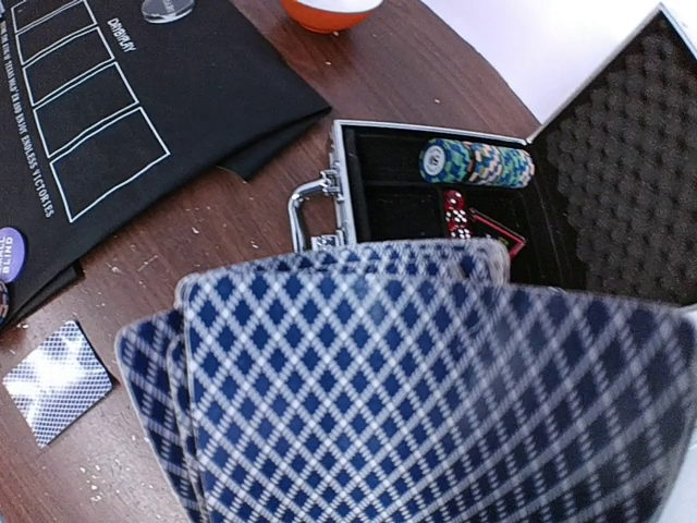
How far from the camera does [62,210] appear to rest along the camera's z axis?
0.739ft

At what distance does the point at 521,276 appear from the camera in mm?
321

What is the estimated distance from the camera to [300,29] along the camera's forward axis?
35.0 centimetres

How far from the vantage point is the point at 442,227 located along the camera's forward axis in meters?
0.306

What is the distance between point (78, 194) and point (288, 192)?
17.3 cm

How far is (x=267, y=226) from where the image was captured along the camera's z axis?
0.278 m

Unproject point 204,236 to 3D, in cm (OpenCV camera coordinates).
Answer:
(-11.2, -1.6, 26.2)

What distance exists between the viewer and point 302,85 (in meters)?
0.303

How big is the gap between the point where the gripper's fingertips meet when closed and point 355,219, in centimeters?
18.9

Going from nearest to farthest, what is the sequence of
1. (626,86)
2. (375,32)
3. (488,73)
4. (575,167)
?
1. (626,86)
2. (575,167)
3. (375,32)
4. (488,73)

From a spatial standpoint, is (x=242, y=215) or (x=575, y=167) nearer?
(x=242, y=215)

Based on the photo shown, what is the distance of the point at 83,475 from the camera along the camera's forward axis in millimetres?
184

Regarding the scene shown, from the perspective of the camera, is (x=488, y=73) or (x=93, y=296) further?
(x=488, y=73)

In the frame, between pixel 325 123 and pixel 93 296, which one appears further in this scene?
pixel 325 123

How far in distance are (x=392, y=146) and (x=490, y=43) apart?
0.260 metres

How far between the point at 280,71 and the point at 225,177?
11.5cm

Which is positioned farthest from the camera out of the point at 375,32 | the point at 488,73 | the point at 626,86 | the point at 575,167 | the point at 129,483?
the point at 488,73

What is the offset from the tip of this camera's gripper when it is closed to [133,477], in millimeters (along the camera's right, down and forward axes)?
(-157, 100, 104)

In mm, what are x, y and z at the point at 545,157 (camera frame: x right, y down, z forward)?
(194, -103, 332)

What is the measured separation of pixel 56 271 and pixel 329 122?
0.263 m

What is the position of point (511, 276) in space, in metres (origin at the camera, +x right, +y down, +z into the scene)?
(0.144, 0.016, 0.318)

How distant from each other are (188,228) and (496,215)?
0.274 meters

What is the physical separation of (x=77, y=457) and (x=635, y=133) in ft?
1.601

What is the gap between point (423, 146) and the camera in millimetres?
319

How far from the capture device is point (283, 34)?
34.2cm

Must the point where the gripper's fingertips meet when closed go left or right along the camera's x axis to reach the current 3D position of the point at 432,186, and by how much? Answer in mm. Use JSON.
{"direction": "right", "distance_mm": 67}

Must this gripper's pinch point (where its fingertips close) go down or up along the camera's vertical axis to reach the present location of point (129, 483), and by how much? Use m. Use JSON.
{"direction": "down", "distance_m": 0.104}
